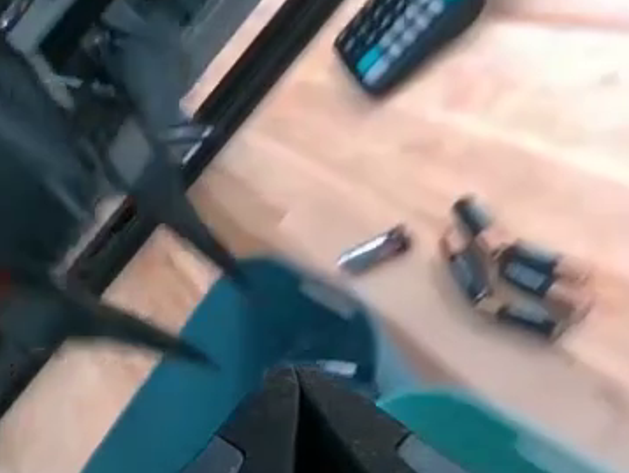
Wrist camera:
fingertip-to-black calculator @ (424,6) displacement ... right by 130 millimeters; up by 107 millimeters; forward by 404 millimeters
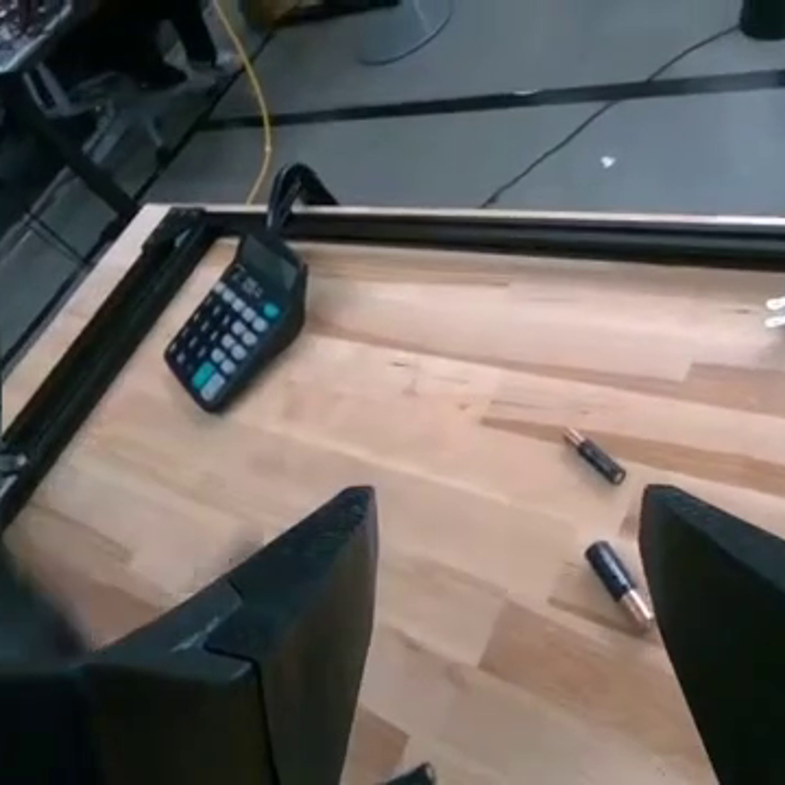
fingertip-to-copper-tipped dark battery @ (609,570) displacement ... right by 68 millimeters; down by 151 millimeters; forward by 204 millimeters
